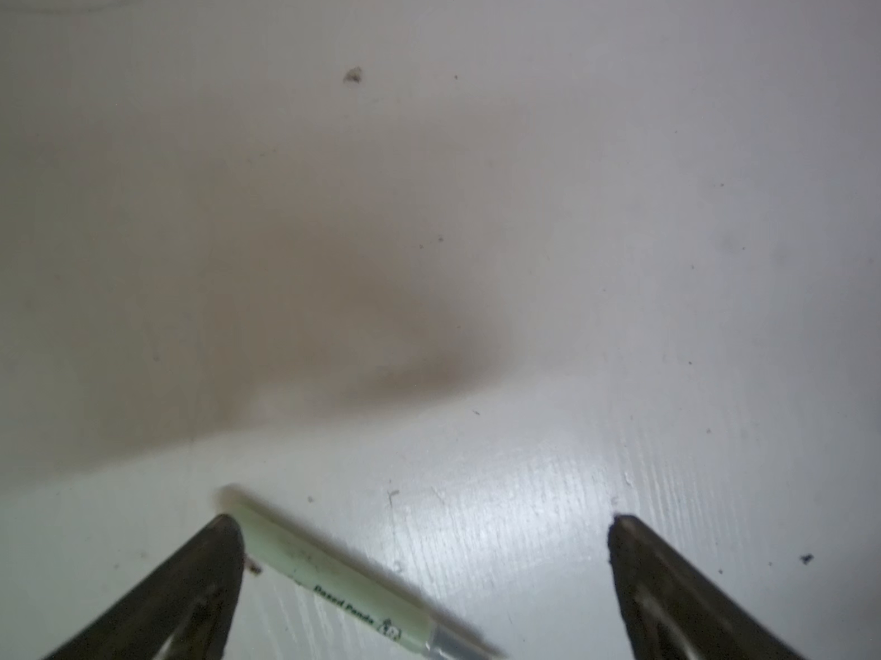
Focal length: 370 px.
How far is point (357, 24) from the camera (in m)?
0.120
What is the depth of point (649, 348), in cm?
14.2
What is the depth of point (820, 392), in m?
0.155
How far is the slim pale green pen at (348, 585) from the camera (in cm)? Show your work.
Actual size ≈ 1.5 cm
Opposite edges: (336, 606), (358, 570)
Apparent size = √((358 − 336)² + (606 − 570)²) = 42 px
Distance = focal length × actual size ÷ apparent size = 370 × 1.5 ÷ 42 = 13.2 cm
